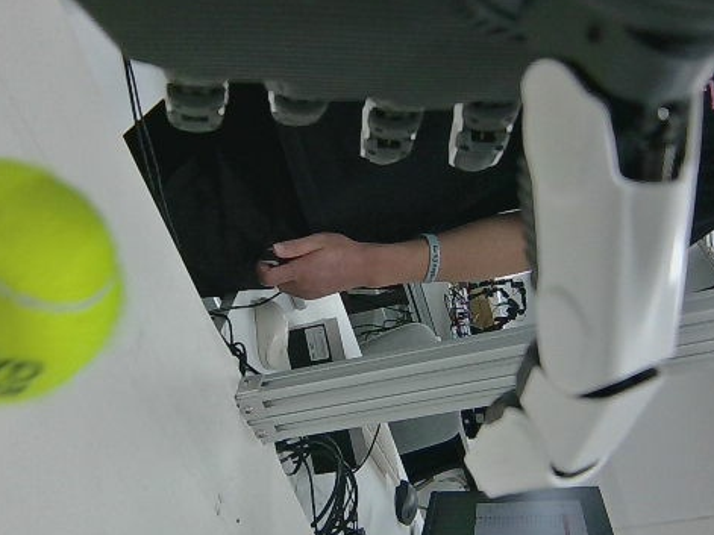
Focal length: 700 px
What is the depth value of the spot at pixel [55, 503]? I need it in m. Number only.
0.403

If I'm looking through this camera, how far away is the spot at pixel [388, 138]? I need it in m. Number only.
0.213

What's the z-distance of the spot at pixel [661, 311] from the camera? I need it in m. Number only.
0.124

Which is nearer in depth, the spot at pixel [523, 205] or the spot at pixel [146, 320]?
spot at pixel [523, 205]

Which of the spot at pixel [441, 15] and the spot at pixel [90, 423] is the camera farther from?
spot at pixel [90, 423]

